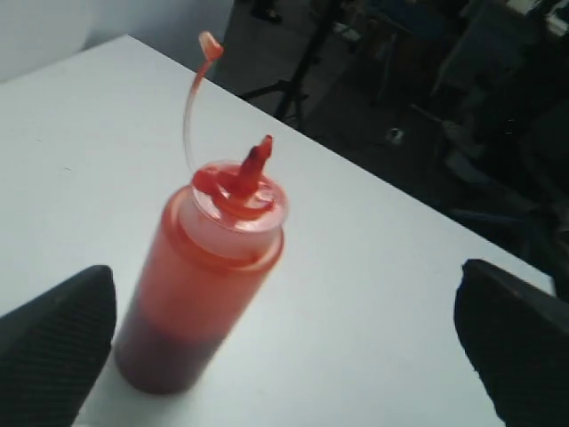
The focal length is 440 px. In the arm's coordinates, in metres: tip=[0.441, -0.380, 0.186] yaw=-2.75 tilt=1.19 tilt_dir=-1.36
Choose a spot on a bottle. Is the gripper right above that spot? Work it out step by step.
Bottle: pixel (216, 248)
Going straight down, the gripper lands: below the picture
Offset right in the picture: about -0.006 m
Offset up in the picture: about 0.069 m
Picture right, in the arm's axes = (cos(yaw), sin(yaw)) = (cos(-2.75), sin(-2.75)) = (-0.924, -0.382)
Picture up, in the arm's axes = (-sin(yaw), cos(yaw)) = (0.382, -0.924)
Move = offset right * picture right + offset up * picture up = -0.006 * (-0.924, -0.382) + 0.069 * (0.382, -0.924) = (0.032, -0.061) m
New position = tip + move = (0.441, -0.380) + (0.032, -0.061) = (0.473, -0.441) m
Distance to move = sqrt(0.032^2 + (-0.061)^2) = 0.069 m
Lined up (within 0.02 m)? 0.069 >= 0.02, so no
